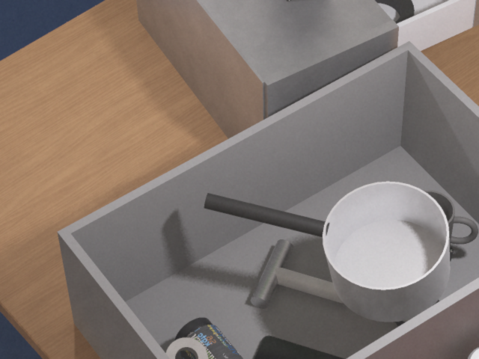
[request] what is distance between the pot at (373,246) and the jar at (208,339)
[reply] Roughly 0.27 meters.
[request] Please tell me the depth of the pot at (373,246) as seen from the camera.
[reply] Roughly 2.36 meters.
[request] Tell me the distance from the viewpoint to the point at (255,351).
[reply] Roughly 2.39 meters.
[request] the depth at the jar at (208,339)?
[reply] Roughly 2.32 meters.
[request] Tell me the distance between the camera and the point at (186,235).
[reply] Roughly 2.43 meters.
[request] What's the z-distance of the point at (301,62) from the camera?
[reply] Roughly 2.41 meters.
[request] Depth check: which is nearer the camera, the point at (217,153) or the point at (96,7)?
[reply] The point at (217,153).
